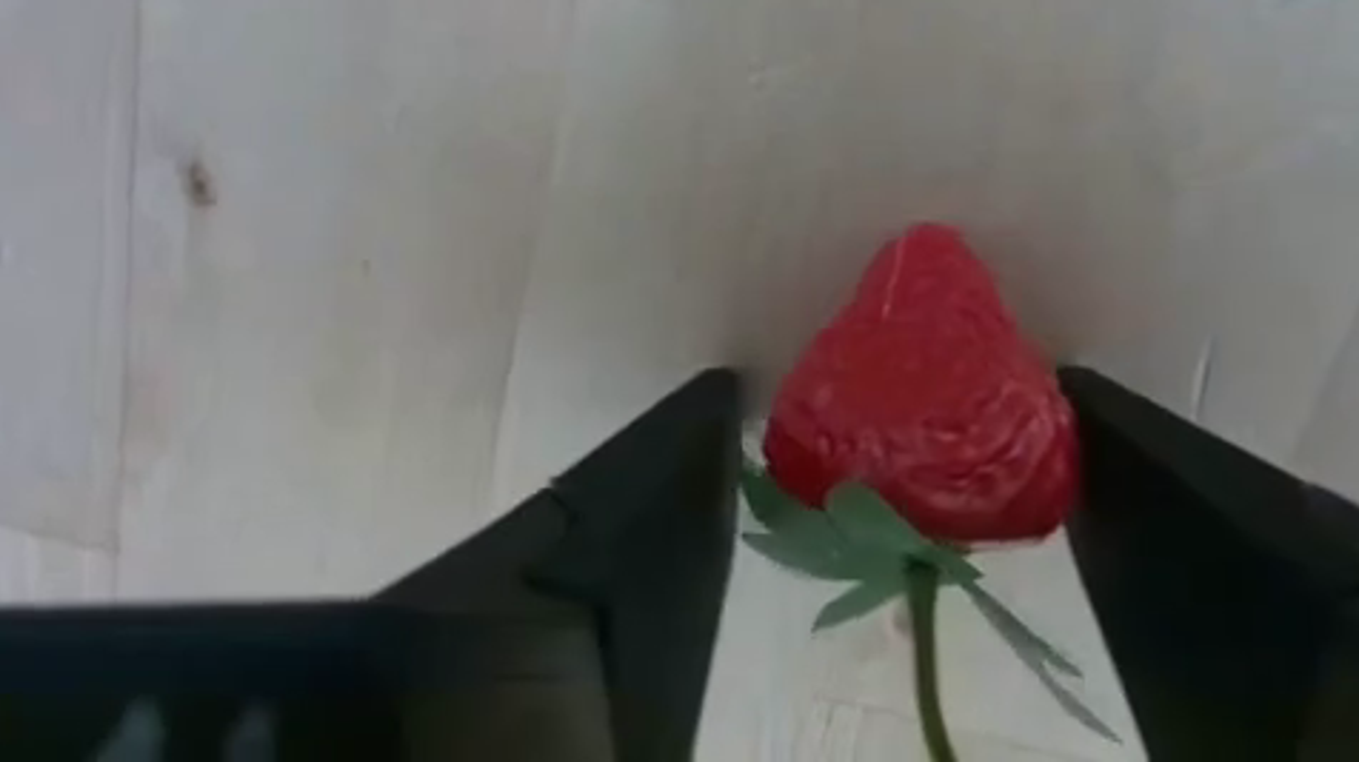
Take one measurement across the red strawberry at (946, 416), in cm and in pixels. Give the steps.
Real size ≈ 2.8 cm
Endpoints: (829, 329), (1070, 507)
Size in pixels = √((1070 − 829)² + (507 − 329)²) = 300 px
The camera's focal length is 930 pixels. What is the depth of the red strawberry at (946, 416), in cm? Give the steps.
Distance from the camera = focal length × real size / size in pixels = 930 × 2.8 / 300 = 8.7 cm
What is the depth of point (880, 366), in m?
0.09
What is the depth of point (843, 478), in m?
0.09
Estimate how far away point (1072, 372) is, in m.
0.10
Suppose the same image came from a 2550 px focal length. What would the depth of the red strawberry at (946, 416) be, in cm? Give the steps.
Distance from the camera = focal length × real size / size in pixels = 2550 × 2.8 / 300 = 23.8 cm
